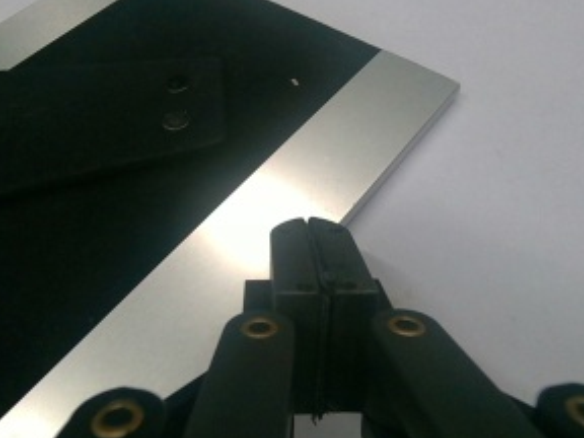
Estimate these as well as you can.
Prompt: What's the range from the camera to pixel <47, 67>? I need it in m.
Response: 0.151 m

Prompt: distance camera the silver strip seen at <244, 244>
I need it in m.
Response: 0.118 m

Prompt: Distance of pixel <106, 112> from the lens? I need it in m.
Response: 0.142 m

Prompt: What is the distance between the camera and pixel <161, 29>? I need it in m.
Response: 0.169 m

Prompt: what's the real distance pixel <140, 108> to pixel <256, 51>
I need it in m.
Response: 0.048 m

Prompt: Pixel <140, 108> or pixel <290, 21>, farther from camera?
Response: pixel <290, 21>

Prompt: Let me check the distance from the silver strip seen at <244, 244> to pixel <106, 112>. I need it in m.
Response: 0.068 m

Prompt: What's the z-distance of pixel <558, 370> from the camera? I need it in m.
Response: 0.106 m

